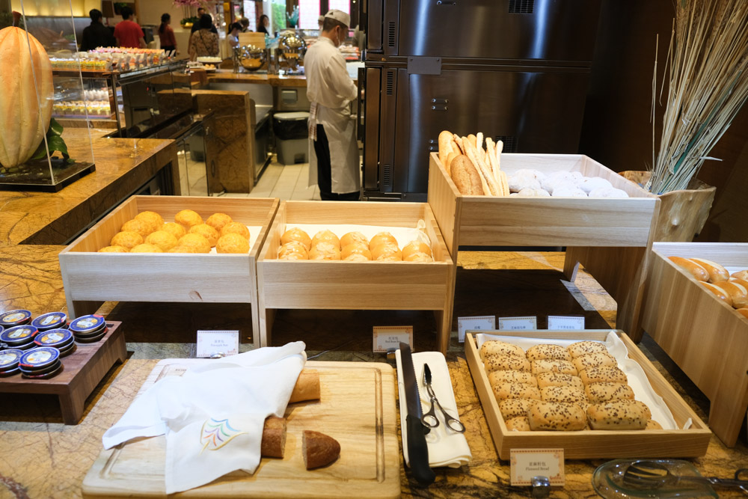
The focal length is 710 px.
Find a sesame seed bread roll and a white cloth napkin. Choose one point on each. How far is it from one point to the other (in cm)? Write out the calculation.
Sesame seed bread roll: at (556, 417), depth ≈ 130.7 cm
White cloth napkin: at (214, 413), depth ≈ 127.1 cm
Difference in the image plane ≈ 62.6 cm
Depth difference = 130.7 - 127.1 = 3.6 cm
Total distance = sqrt(difference in the image plane^2 + depth difference^2) = sqrt(62.6^2 + 3.6^2) = 62.7 cm
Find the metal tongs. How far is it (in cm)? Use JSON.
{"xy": [434, 403], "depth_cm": 140.2}
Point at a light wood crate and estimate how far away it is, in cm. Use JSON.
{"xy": [593, 437], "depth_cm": 129.5}
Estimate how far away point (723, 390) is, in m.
1.386
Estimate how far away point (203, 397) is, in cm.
129.1
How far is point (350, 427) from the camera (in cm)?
131.8
